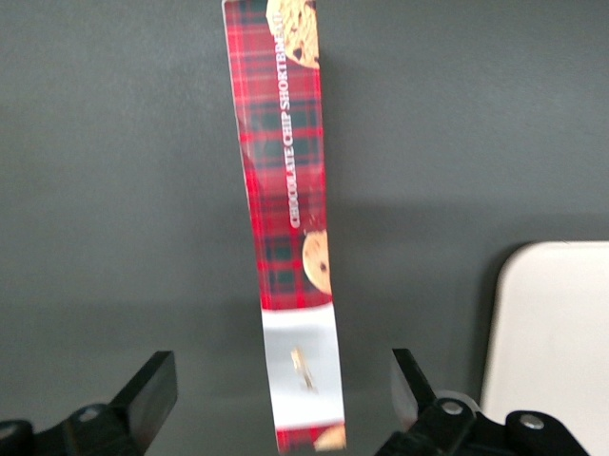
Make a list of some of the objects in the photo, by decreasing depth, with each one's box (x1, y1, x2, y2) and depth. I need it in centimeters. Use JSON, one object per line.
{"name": "white plastic tray", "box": [481, 242, 609, 456], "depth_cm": 30.7}
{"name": "red plaid cookie box", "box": [224, 0, 344, 452], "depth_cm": 16.1}

